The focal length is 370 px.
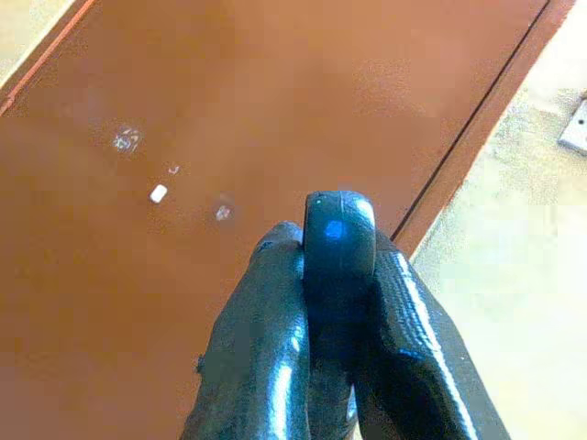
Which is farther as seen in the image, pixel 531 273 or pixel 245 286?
pixel 531 273

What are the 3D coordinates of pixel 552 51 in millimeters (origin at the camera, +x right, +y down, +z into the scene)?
(453, -293, 658)

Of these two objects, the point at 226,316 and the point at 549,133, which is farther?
the point at 549,133

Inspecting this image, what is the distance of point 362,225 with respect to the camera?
7.1 cm

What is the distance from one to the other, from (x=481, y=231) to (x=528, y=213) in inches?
3.03

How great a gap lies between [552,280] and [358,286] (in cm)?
59.6

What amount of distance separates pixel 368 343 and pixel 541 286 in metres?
0.586

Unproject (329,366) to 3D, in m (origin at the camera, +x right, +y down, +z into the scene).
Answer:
(0.007, 0.029, 0.073)

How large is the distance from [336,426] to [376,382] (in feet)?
0.069

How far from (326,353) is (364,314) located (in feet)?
0.035

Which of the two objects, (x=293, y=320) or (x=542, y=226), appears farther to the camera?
(x=542, y=226)

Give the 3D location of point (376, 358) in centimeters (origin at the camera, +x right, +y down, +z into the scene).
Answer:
(1.4, 2.5, 6.5)

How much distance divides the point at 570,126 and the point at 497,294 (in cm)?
30.5

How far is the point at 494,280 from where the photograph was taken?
55.2 cm

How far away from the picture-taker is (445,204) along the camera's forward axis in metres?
0.578

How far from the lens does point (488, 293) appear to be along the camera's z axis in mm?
547

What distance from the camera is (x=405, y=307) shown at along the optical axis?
65 mm

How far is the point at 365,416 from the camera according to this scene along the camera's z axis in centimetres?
6.7

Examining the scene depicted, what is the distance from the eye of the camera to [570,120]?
24.10 inches

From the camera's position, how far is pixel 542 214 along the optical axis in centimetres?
57.1

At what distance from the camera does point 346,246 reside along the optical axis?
68mm
